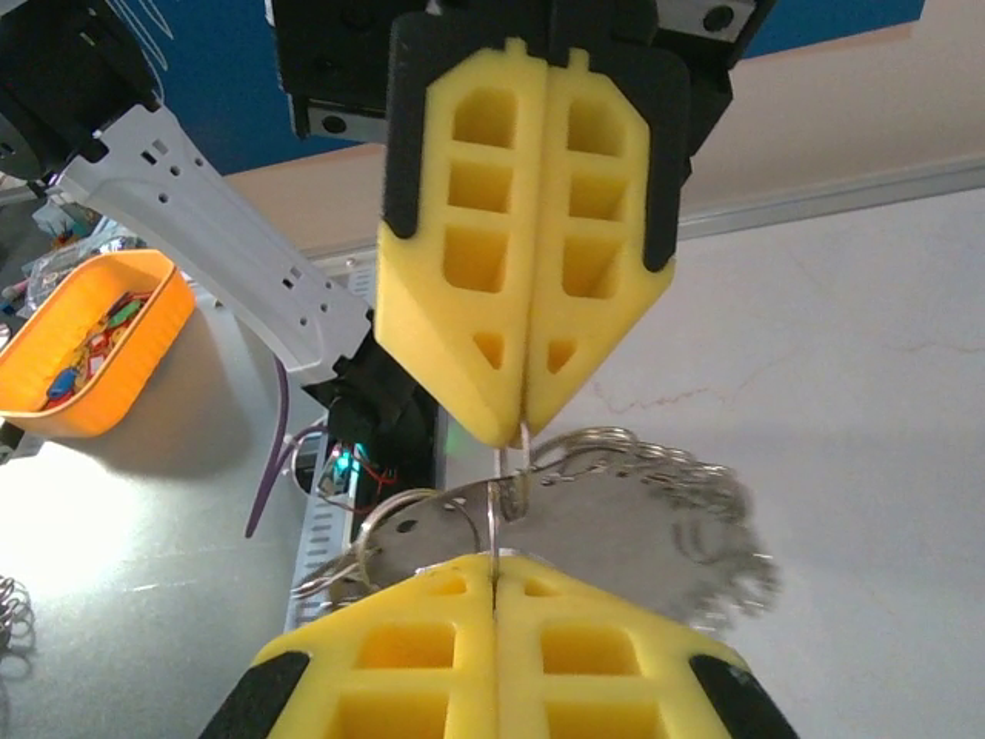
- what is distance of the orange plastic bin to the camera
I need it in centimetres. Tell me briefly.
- 71.0 centimetres or so.
